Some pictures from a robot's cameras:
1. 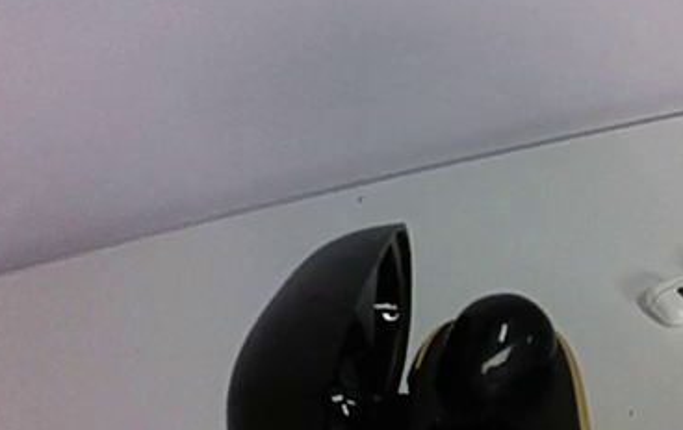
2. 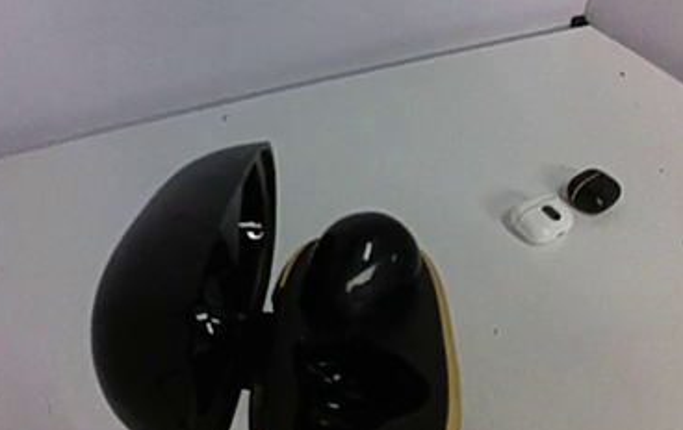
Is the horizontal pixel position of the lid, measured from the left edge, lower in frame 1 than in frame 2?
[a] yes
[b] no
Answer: b
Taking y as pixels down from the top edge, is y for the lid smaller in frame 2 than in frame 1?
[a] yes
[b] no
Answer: a
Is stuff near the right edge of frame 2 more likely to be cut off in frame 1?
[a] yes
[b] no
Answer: a
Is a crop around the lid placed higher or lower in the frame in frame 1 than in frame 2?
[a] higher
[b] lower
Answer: b
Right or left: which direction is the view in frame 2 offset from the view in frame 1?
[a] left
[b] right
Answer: b
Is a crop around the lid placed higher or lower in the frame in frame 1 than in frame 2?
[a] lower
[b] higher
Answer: a
